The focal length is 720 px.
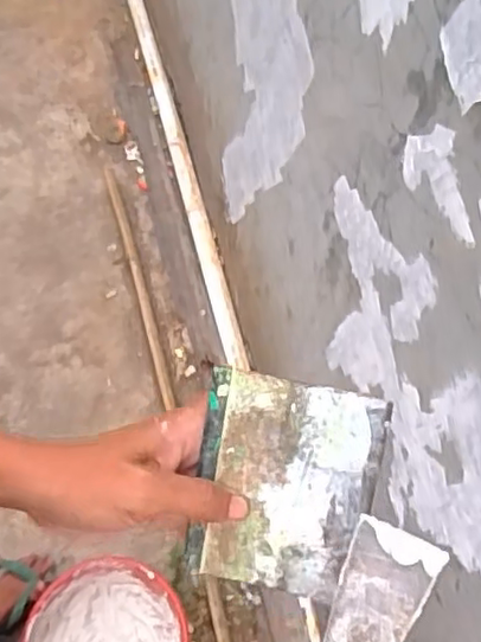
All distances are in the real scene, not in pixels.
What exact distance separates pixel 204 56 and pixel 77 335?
67.5 cm

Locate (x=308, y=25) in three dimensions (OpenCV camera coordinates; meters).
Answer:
(0.092, -0.396, 0.922)

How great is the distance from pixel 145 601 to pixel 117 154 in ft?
3.48

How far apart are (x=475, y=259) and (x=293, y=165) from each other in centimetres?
46.2

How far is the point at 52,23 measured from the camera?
2.00m

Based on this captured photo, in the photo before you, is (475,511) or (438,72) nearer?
(438,72)

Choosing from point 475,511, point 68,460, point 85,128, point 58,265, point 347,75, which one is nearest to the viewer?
point 68,460

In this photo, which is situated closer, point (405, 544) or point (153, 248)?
point (405, 544)

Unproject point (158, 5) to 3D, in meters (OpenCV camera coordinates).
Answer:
(-0.242, -0.924, 2.002)

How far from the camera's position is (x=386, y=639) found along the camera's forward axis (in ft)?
1.08

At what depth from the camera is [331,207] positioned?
95.2cm

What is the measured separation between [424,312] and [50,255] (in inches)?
44.93

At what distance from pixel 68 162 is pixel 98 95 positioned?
25.5 centimetres

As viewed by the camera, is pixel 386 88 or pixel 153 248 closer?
pixel 386 88

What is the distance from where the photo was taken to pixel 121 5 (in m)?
2.04

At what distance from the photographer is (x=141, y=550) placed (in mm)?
1360

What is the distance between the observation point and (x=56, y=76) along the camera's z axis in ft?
6.30

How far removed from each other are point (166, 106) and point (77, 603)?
1193 mm

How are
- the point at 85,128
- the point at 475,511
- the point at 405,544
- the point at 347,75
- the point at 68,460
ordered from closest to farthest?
the point at 405,544 → the point at 68,460 → the point at 475,511 → the point at 347,75 → the point at 85,128

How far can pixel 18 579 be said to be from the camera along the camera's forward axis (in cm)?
129.6

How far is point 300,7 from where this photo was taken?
930 millimetres

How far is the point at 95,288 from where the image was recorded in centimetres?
164.1

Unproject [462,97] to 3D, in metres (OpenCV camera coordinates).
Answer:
(0.201, -0.202, 0.629)
